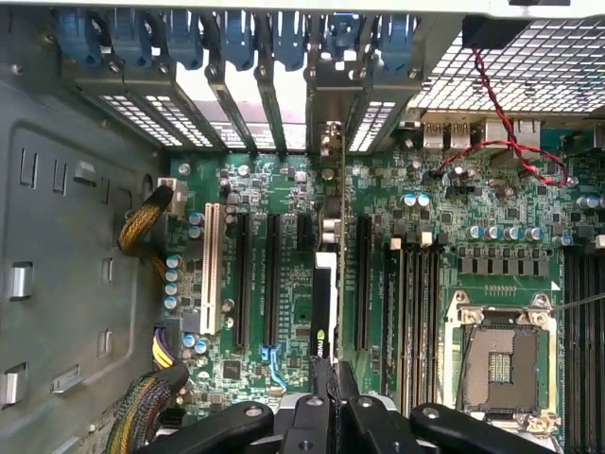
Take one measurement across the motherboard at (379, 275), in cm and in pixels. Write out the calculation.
Physical size ≈ 27.1 cm
Edge pixels: (168, 265), (564, 284)
Apparent size = √((564 - 168)² + (284 - 265)²) = 396 px
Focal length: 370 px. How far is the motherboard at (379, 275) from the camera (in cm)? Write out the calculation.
Distance from the camera = focal length × physical size / apparent size = 370 × 27.1 / 396 = 25.3 cm
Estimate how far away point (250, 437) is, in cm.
9.1
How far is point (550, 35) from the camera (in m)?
0.147
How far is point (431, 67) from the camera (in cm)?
17.4
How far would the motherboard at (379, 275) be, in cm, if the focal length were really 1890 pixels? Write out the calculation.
Distance from the camera = focal length × physical size / apparent size = 1890 × 27.1 / 396 = 129.3 cm
